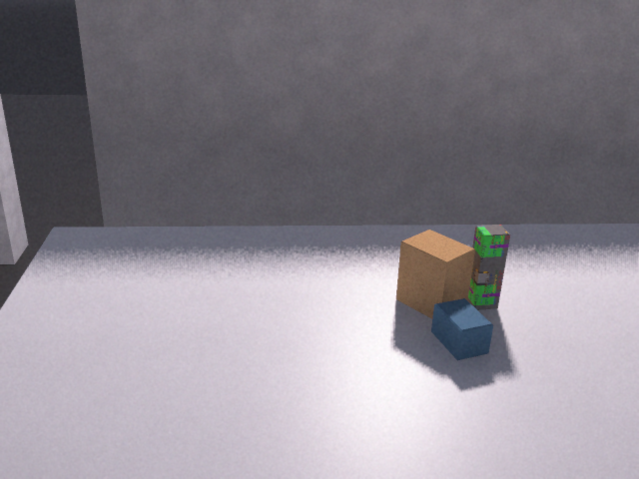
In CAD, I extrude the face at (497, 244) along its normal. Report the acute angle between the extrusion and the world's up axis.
approximately 90 degrees
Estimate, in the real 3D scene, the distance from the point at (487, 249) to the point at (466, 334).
approximately 11 centimeters
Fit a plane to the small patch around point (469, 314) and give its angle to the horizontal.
approximately 0 degrees
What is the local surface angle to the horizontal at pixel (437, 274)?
approximately 90 degrees
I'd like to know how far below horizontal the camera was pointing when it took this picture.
approximately 27 degrees
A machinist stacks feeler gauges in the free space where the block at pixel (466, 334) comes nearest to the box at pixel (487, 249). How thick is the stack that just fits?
approximately 4 centimeters
